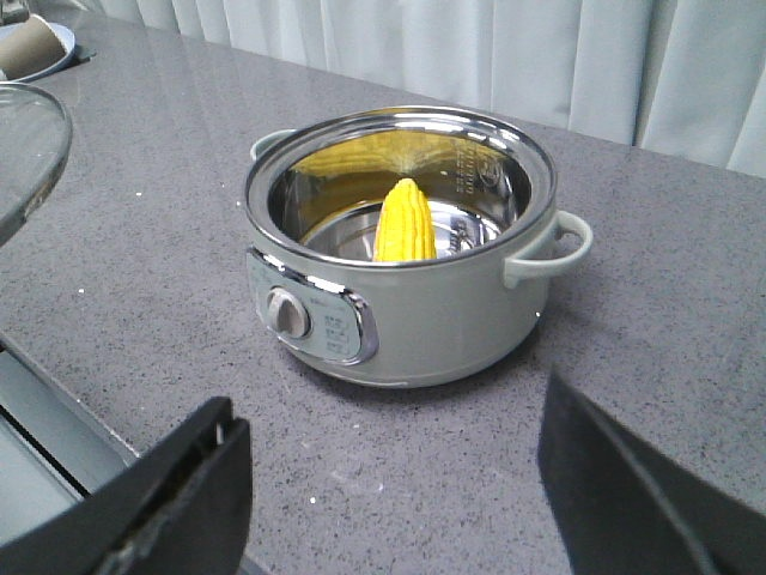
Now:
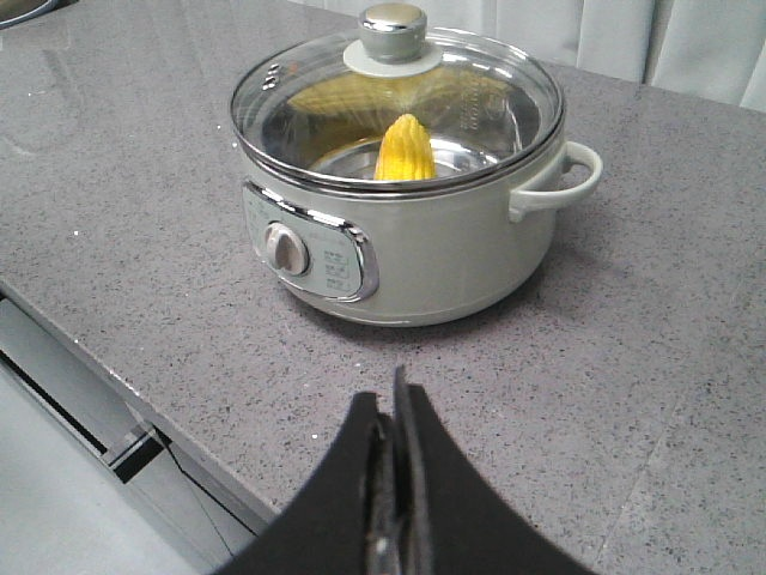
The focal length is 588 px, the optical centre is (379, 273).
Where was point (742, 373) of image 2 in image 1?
[735, 436]
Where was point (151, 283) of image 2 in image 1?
[153, 341]
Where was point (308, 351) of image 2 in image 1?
[307, 412]
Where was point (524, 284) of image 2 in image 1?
[520, 344]
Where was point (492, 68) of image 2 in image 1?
[487, 139]
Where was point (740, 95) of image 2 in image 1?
[727, 157]
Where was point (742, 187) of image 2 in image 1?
[731, 249]
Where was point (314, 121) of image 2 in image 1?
[315, 182]
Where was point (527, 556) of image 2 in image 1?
on the gripper
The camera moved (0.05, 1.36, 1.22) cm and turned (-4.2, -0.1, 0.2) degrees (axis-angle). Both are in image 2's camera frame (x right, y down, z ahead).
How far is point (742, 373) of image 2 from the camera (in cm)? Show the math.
In image 1: (735, 436)
Lens distortion: small
Corrected for the turn = (735, 436) rotated by (4.2, 0.1, -0.2) degrees = (731, 389)
Shift in y = 389 − 373 = 16 px
Pixels from centre = 389 − 273 = 116 px
Depth = (focal length × move down − pixels from centre × move ahead) / shift = (588 × 1.36 − 116 × 1.22) / 16 = (799.68 − 141.52) / 16 = 658.16 / 16 = 41.1 cm
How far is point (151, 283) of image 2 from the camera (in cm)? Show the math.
In image 1: (153, 341)
Lens distortion: small
Corrected for the turn = (153, 341) rotated by (4.2, 0.1, -0.2) degrees = (156, 298)
Shift in y = 298 − 283 = 15 px
Pixels from centre = 298 − 273 = 25 px
Depth = (focal length × move down − pixels from centre × move ahead) / shift = (588 × 1.36 − 25 × 1.22) / 15 = (799.68 − 30.5) / 15 = 769.18 / 15 = 51.3 cm
